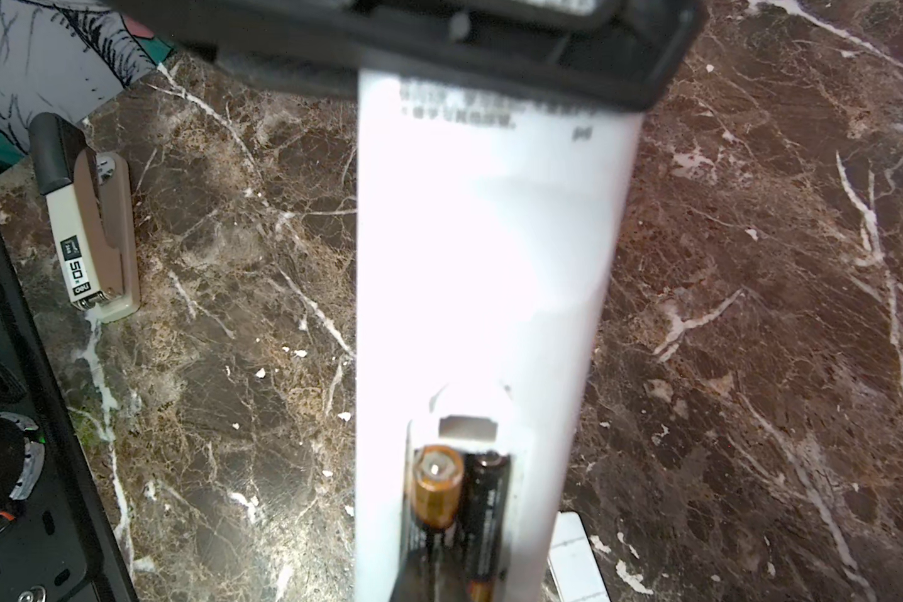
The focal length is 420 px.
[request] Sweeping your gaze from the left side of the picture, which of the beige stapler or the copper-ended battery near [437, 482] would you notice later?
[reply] the copper-ended battery
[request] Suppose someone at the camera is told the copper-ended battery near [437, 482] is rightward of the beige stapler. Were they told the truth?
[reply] yes
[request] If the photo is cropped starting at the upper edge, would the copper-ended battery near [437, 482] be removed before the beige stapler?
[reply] no
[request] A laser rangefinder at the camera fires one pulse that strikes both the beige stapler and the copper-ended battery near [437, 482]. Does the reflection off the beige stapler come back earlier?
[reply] no
